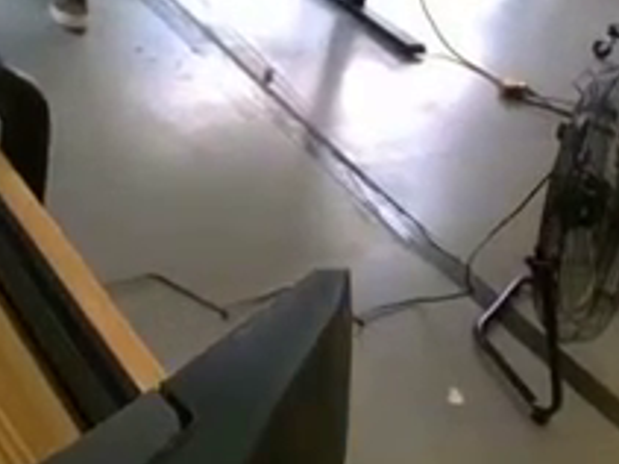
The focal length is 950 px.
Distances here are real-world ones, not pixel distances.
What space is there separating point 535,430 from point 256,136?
1080 mm

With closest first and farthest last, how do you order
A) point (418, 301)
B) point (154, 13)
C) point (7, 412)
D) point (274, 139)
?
1. point (7, 412)
2. point (418, 301)
3. point (274, 139)
4. point (154, 13)

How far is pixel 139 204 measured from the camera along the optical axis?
2.082m

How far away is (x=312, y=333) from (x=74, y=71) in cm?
254.9

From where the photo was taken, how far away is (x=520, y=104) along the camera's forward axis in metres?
2.965

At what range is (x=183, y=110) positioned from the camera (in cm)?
246.4

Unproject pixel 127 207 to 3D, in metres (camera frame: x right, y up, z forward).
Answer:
(-0.374, 0.058, 2.061)

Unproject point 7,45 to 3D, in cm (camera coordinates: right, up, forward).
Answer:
(-78.6, 49.6, 257.5)

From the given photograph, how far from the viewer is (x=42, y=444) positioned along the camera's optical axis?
37.7 centimetres

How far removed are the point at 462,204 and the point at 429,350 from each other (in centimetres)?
61.4

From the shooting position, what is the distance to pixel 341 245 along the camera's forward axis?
2108 millimetres

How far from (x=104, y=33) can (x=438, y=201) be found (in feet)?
3.627

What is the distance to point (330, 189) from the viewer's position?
229.0 cm

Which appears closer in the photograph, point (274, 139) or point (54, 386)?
point (54, 386)

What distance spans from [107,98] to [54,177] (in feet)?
1.352

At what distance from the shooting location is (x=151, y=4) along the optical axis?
3.018 m

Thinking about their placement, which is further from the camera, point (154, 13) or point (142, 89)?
point (154, 13)

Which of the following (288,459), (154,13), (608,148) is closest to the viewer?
(288,459)

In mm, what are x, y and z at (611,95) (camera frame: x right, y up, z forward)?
(603, 271, 1824)

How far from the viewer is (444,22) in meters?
3.425

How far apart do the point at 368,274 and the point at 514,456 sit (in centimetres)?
53.0

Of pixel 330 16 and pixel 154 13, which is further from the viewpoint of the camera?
pixel 330 16

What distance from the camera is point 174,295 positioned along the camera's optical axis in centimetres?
184.5
